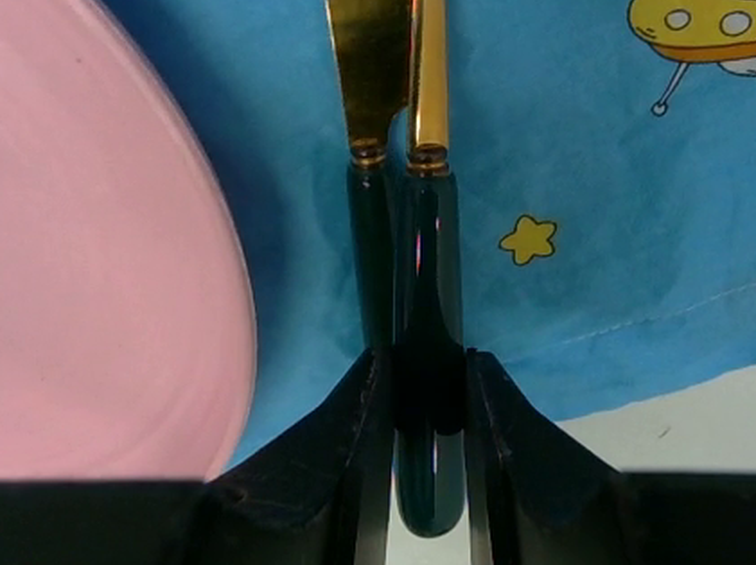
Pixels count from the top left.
Q1. Is the dark handle at (428, 289) small enough across to fit a 3 cm opening? Reply YES or NO.
A1. YES

Q2. I'm wondering how far the dark handle at (428, 289) is from the plate at (58, 312).
A2. approximately 8.8 cm

Q3. Work out which of the plate at (58, 312) and the dark handle at (428, 289) is closer to the camera.
A3. the dark handle

Q4. Measure longest side of the dark handle at (428, 289).
A4. approximately 7.4 cm

